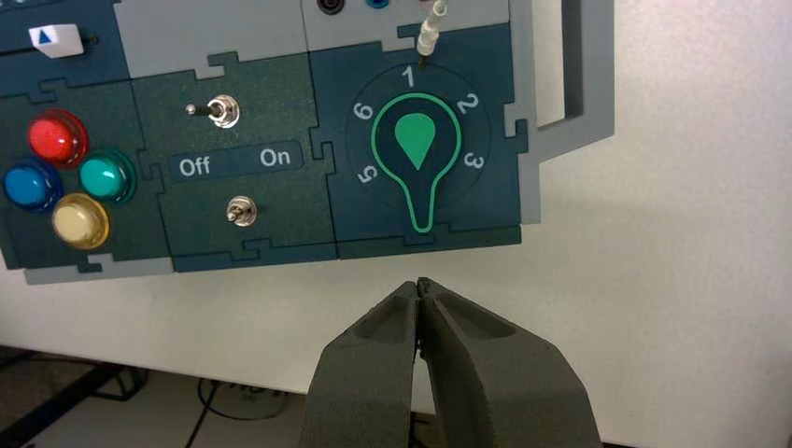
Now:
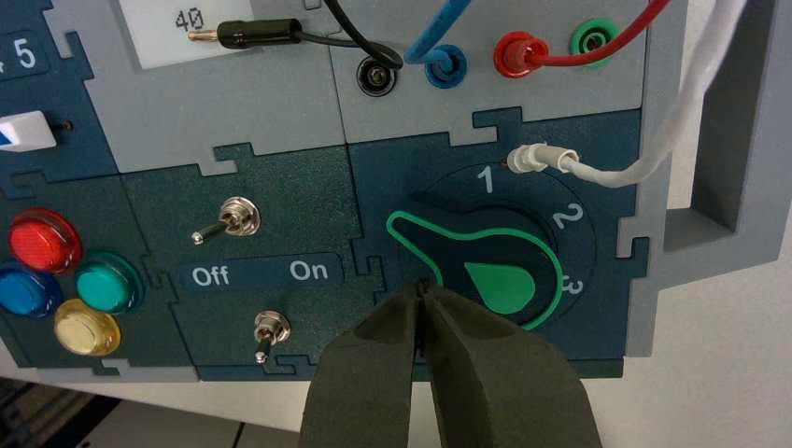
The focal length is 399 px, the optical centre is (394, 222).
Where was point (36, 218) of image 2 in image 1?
[54, 118]
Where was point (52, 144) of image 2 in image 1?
[80, 51]
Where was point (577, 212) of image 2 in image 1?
[474, 100]
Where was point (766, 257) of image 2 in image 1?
[607, 132]
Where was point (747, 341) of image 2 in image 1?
[644, 269]
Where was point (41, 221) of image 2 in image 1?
[58, 120]
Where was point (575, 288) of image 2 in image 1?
[478, 164]
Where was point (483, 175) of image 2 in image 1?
[406, 73]
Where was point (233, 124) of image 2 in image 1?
[224, 37]
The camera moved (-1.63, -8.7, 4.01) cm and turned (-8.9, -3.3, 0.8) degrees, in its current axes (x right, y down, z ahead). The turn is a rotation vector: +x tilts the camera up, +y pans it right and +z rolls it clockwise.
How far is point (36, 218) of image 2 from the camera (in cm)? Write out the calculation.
Match in image 1: (54, 118)
Lens distortion: small
Without the rotation = (54, 118) rotated by (8.9, 3.3, -0.8) degrees = (74, 60)
Parallax in y = 60 - 218 = -158 px
Pixels from centre = 60 - 222 = -162 px
Depth = (focal length * move down - pixels from centre * move ahead) / parallax = (399 * (-8.7) - (-162) * 4.01) / (-158) = (-3471.3 - (-649.62)) / (-158) = -2821.68 / (-158) = 17.9 cm
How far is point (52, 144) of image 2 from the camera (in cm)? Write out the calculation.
Match in image 1: (80, 51)
Lens distortion: small
Without the rotation = (80, 51) rotated by (8.9, 3.3, -0.8) degrees = (90, -14)
Parallax in y = -14 - 144 = -158 px
Pixels from centre = -14 - 222 = -236 px
Depth = (focal length * move down - pixels from centre * move ahead) / parallax = (399 * (-8.7) - (-236) * 4.01) / (-158) = (-3471.3 - (-946.36)) / (-158) = -2524.94 / (-158) = 16.0 cm
